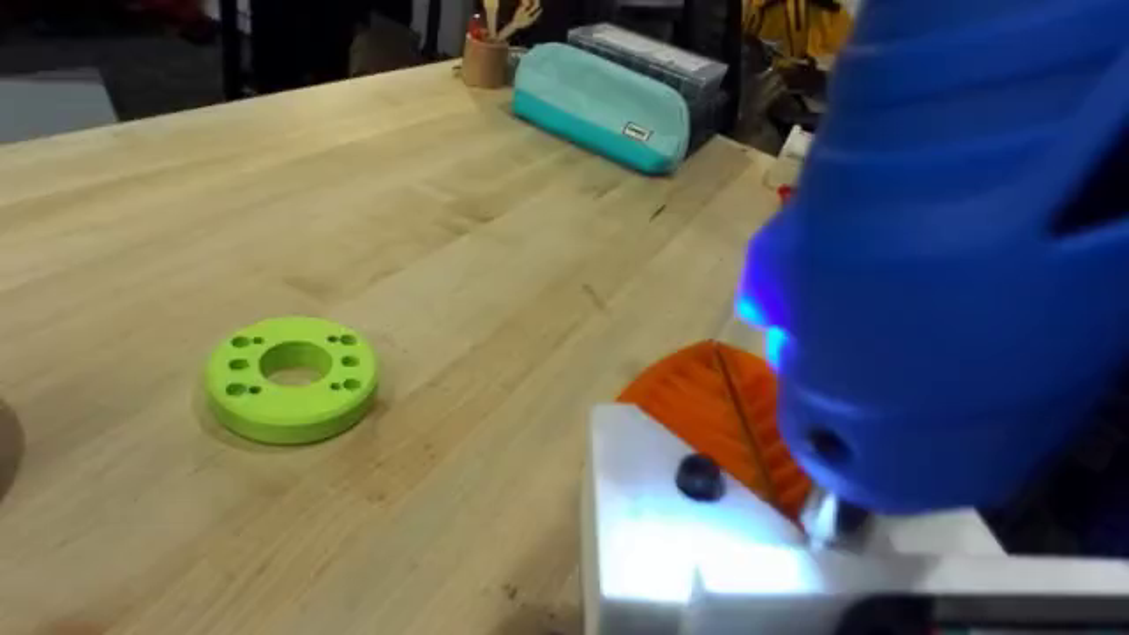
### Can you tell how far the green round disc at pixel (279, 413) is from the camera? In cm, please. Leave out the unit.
32

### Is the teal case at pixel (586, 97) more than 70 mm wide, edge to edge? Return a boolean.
True

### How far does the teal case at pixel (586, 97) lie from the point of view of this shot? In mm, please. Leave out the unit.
704

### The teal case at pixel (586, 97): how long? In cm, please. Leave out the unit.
21

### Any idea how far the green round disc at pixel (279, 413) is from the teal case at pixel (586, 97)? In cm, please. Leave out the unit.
51

